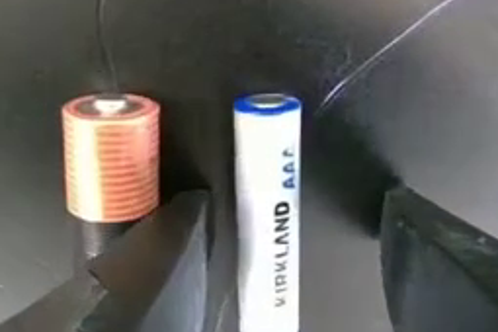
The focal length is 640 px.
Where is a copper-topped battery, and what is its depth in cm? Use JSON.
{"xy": [114, 157], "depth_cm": 8.7}
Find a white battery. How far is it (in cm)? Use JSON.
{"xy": [266, 223], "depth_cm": 9.4}
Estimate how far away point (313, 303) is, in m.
0.10
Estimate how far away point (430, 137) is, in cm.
9.7
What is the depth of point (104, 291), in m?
0.07
